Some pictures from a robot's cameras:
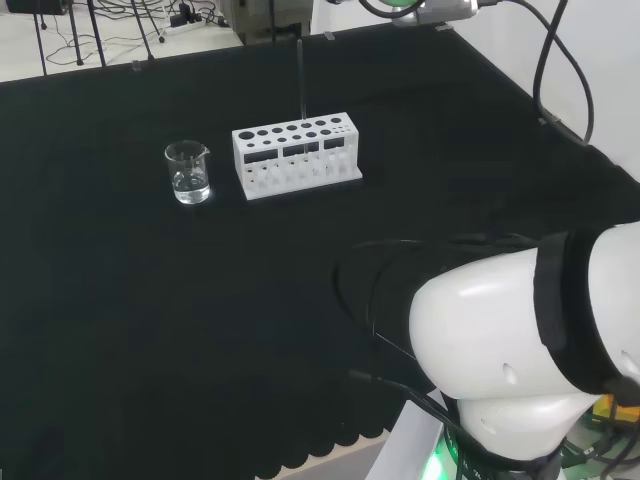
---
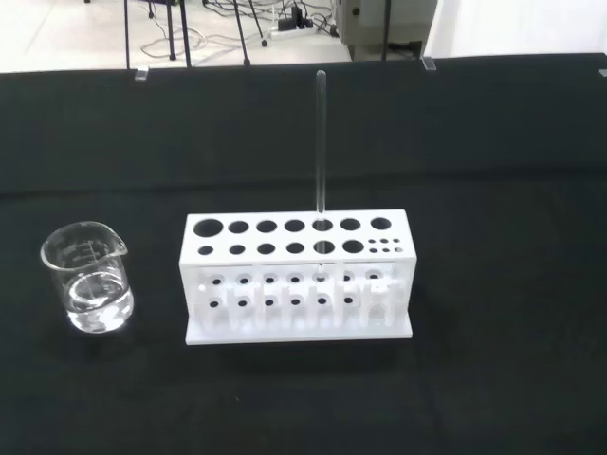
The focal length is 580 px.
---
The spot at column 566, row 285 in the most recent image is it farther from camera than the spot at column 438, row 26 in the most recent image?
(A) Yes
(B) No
B
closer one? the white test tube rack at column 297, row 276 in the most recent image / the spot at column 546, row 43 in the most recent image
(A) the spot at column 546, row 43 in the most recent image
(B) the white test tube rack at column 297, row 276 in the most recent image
B
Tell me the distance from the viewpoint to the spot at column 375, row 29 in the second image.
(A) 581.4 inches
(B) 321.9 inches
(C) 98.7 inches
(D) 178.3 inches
C
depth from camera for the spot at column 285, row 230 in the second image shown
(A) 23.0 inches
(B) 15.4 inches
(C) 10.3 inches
A
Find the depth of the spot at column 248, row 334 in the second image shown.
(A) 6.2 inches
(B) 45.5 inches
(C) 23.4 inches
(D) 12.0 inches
C
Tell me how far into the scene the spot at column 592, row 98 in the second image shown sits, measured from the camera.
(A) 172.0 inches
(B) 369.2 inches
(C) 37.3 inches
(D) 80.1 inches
C
